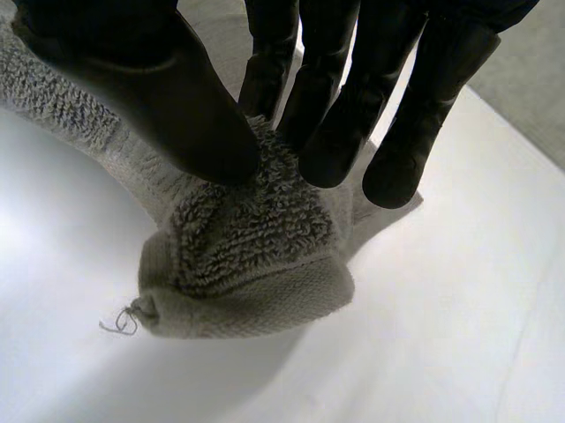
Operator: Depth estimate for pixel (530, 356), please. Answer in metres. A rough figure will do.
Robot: 0.33m
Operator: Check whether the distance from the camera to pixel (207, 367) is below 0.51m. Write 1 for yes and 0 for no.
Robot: 1
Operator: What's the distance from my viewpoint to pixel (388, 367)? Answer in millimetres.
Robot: 265mm
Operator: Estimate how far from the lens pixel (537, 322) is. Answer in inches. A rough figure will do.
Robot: 14in
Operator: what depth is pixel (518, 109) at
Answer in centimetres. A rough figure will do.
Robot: 63cm
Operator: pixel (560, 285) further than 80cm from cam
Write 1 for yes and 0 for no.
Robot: 0
